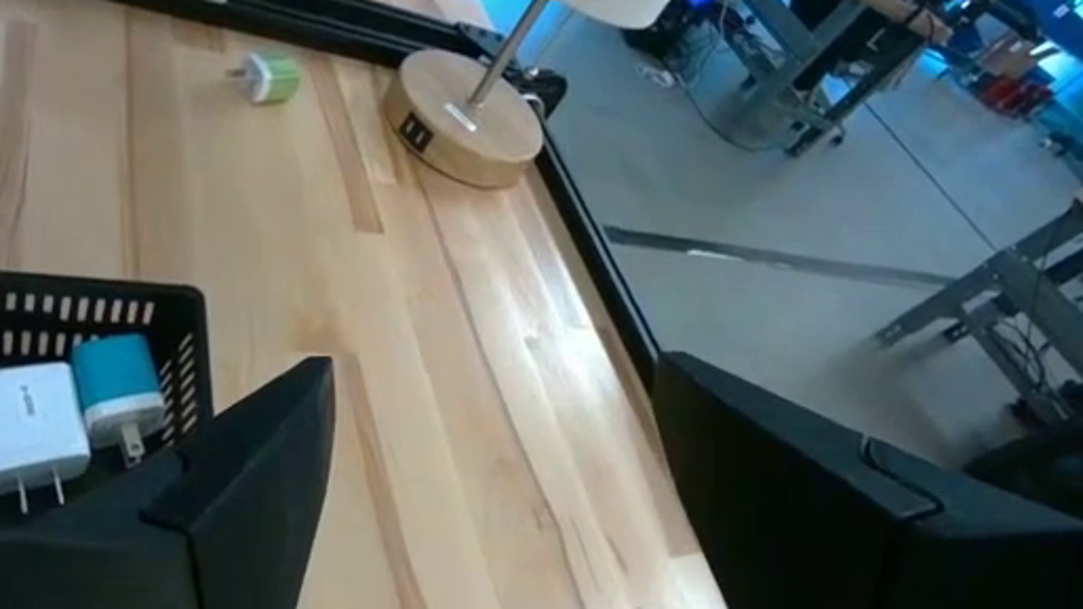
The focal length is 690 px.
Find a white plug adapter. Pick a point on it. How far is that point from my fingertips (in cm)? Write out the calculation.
Where the fingertips would meet: at (514, 393), depth: about 10.9 cm
White plug adapter: at (32, 445), depth: about 27.0 cm
Ahead = object depth - fingertip depth = 27.0 - 10.9 = 16.1 cm
Right of the fingertips: about -17.4 cm
Down from the fingertips: about 4.9 cm
Distance = sqrt(ahead^2 + right^2 + down^2) = sqrt(16.1^2 + (-17.4)^2 + 4.9^2) = 24.2 cm
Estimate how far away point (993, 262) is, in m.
2.465
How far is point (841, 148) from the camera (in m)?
3.974
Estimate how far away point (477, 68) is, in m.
0.631
